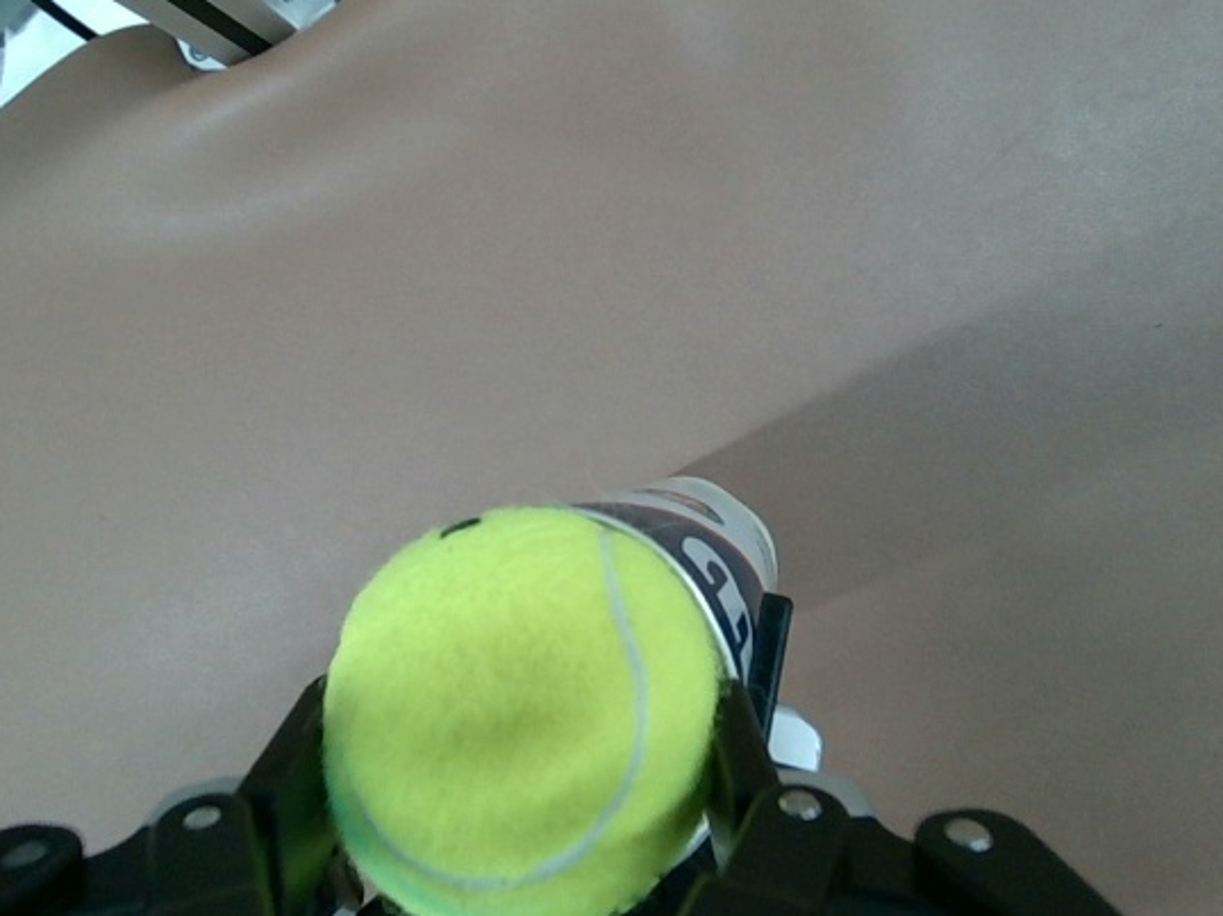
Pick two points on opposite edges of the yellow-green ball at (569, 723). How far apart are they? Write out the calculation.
Physical span: about 5.8 cm
Edges: (326, 723), (712, 723)
Apparent span = 712 - 326 = 386 px
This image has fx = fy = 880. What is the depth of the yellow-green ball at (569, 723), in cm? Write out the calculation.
Depth = focal length * physical span / apparent span = 880 * 5.8 / 386 = 13.2 cm
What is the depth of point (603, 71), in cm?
37.9
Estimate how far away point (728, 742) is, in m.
0.13
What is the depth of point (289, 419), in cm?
41.0
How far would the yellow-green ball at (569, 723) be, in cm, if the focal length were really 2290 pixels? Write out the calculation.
Depth = focal length * physical span / apparent span = 2290 * 5.8 / 386 = 34.4 cm
